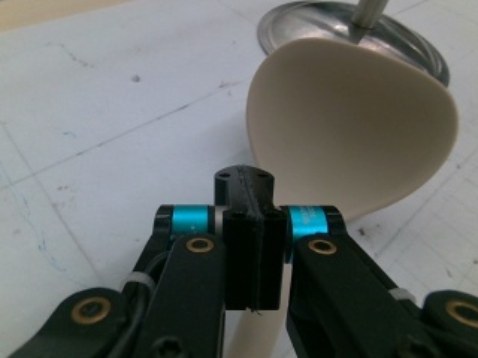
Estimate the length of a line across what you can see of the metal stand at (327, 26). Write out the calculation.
Actual size ≈ 14.1 cm
Edge pixels: (265, 15), (432, 46)
Size in the image = √((432 − 265)² + (46 − 15)²) = 170 px
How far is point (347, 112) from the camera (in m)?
0.146
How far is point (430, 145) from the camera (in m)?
0.133
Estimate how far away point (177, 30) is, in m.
0.245
